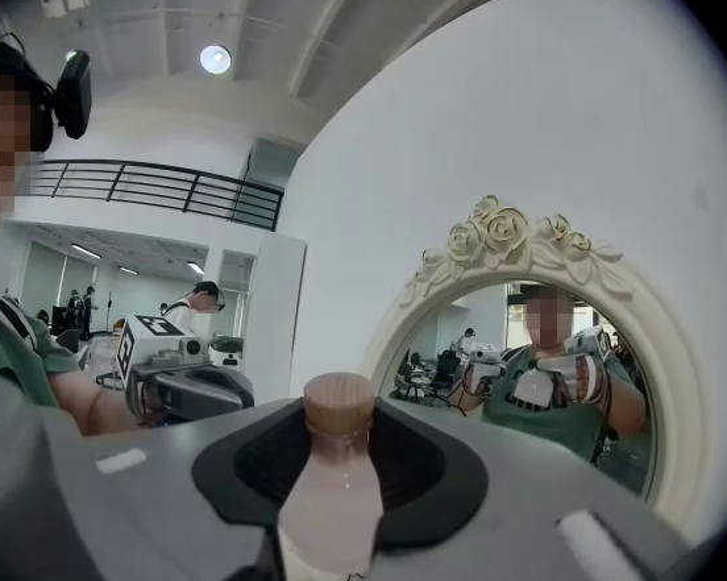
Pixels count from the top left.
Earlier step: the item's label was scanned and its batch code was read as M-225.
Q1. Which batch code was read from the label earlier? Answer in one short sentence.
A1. The batch code read from the label was M-225.

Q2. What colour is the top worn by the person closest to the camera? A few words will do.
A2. Green

Q3. Judging from the image, how far is point <456, 277> from the brown cap at <339, 402>?
A3. 207 millimetres

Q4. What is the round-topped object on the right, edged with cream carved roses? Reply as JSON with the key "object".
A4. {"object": "mirror"}

Q5. Estimate how far from the lens the brown cap at <339, 402> is.
A5. 89 millimetres

Q6. How far back from the lens is point <505, 189>?
A6. 218 millimetres

Q7. Camera distance of point <257, 212>?
A7. 2817 millimetres

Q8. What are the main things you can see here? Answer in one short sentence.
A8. I can see a bottle with a wooden-looking top, a mirror in an ornate frame, a black railing and several people.

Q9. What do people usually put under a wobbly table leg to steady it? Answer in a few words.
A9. A folded piece of paper or cardboard

